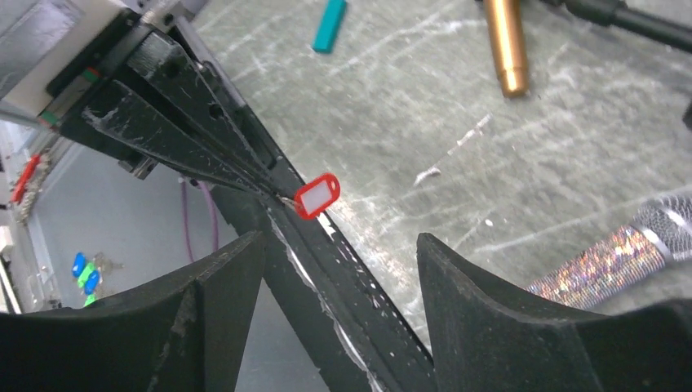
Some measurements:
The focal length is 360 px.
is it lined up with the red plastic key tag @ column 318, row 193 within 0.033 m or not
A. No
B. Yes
A.
